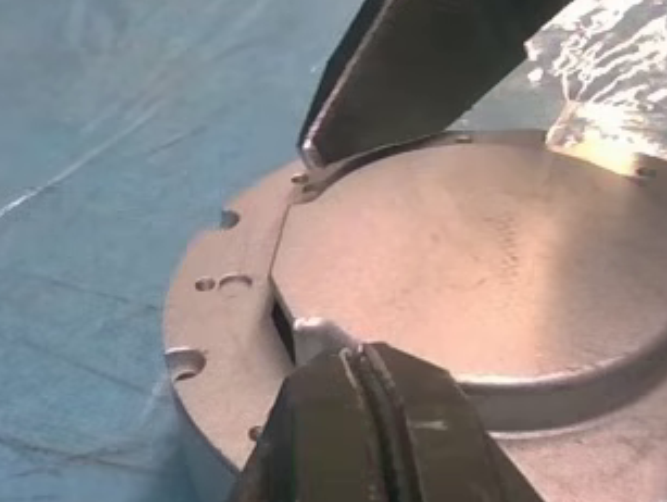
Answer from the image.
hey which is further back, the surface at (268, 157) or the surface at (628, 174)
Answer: Out of the surface at (268, 157) and the surface at (628, 174), the one further from the camera is the surface at (268, 157).
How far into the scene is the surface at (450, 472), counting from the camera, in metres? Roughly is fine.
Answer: From the viewpoint of this photo, the surface at (450, 472) is 0.07m away.
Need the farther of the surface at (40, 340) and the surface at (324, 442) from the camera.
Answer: Ranking the surface at (40, 340) and the surface at (324, 442) by depth, the farther comes out as the surface at (40, 340).
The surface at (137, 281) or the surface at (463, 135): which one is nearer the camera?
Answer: In this photo, of the surface at (137, 281) and the surface at (463, 135), the one closer to the camera is the surface at (463, 135).
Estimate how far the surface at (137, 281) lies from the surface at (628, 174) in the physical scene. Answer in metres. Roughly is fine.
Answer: The Euclidean distance from the surface at (628, 174) to the surface at (137, 281) measures 0.10m.
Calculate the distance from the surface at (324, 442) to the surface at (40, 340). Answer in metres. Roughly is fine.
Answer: A straight line from the surface at (324, 442) to the surface at (40, 340) would be 0.11m long.
